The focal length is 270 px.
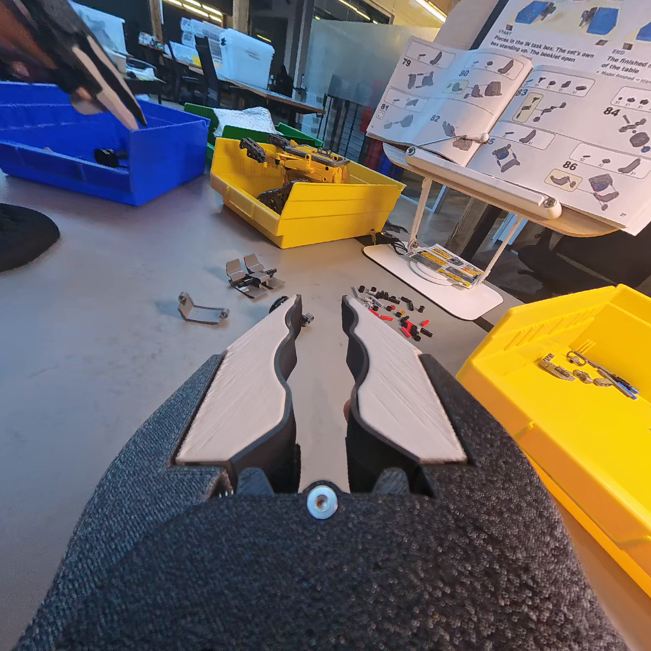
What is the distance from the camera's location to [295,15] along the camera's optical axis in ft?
16.024

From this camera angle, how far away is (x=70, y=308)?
24.5 cm

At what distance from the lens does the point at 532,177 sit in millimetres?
321

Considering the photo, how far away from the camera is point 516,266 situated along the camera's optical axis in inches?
113.08

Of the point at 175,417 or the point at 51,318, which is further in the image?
the point at 51,318

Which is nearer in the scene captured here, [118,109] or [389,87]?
[118,109]

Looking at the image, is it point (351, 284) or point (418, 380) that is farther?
point (351, 284)

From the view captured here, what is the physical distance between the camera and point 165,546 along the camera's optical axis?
4.6cm

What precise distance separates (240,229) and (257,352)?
40.7 centimetres

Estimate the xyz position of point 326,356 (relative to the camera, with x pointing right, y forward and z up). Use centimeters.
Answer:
(0.1, 27.5, -3.2)

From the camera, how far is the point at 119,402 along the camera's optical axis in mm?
192

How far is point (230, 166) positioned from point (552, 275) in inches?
73.78

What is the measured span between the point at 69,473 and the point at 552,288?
2142 mm

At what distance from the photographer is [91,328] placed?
234mm

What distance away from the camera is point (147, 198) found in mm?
428

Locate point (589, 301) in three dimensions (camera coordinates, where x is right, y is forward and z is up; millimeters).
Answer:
(304, 315, 27)

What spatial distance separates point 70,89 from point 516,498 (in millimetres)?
582
